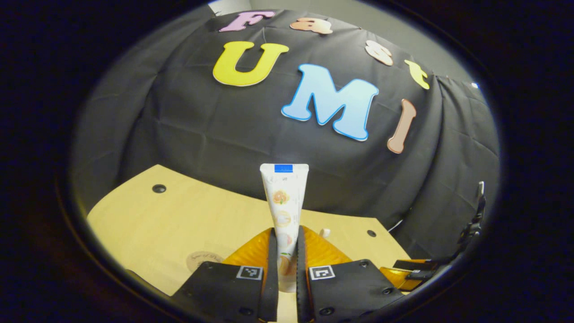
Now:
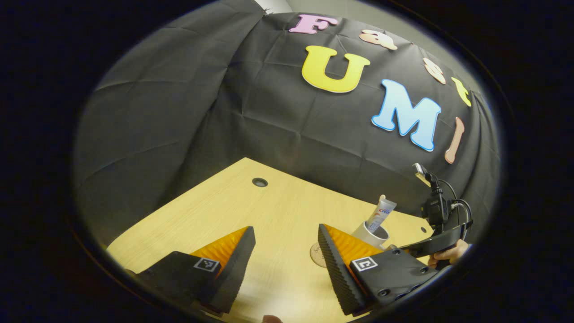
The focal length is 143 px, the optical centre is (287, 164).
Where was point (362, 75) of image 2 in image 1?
[276, 63]
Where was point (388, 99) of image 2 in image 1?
[303, 85]
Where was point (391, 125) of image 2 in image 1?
[306, 114]
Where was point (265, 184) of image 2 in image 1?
[164, 190]
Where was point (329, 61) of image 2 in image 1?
[243, 54]
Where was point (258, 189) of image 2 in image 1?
[155, 195]
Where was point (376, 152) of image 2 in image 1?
[289, 147]
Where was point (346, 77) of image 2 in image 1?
[257, 68]
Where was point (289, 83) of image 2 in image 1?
[201, 84]
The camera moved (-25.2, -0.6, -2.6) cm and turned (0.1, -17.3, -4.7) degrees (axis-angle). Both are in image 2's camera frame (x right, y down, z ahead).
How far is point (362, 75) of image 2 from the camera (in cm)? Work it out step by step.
Same point in image 1: (276, 63)
Lens distortion: too large to triangulate
Estimated depth ≈ 55.2 cm
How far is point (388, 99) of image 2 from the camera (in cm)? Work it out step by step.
Same point in image 1: (303, 85)
Lens distortion: too large to triangulate
Estimated depth ≈ 54.2 cm
